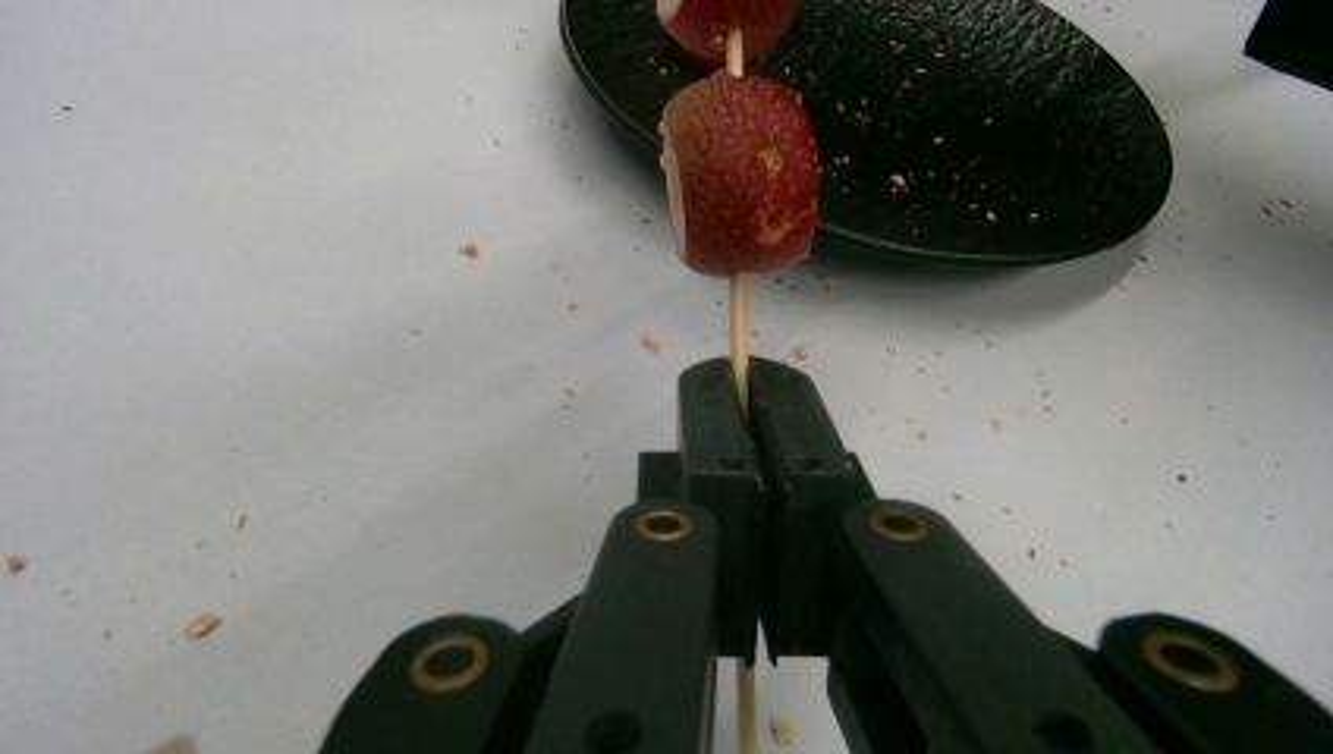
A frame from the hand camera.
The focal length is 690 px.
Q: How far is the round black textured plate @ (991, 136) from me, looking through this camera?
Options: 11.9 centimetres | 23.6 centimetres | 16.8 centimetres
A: 23.6 centimetres
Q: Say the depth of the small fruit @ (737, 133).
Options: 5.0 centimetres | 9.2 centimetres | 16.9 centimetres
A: 9.2 centimetres
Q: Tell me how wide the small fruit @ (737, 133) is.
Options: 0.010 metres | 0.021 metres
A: 0.021 metres
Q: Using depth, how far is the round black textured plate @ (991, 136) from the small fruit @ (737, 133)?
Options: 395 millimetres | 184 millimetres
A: 184 millimetres
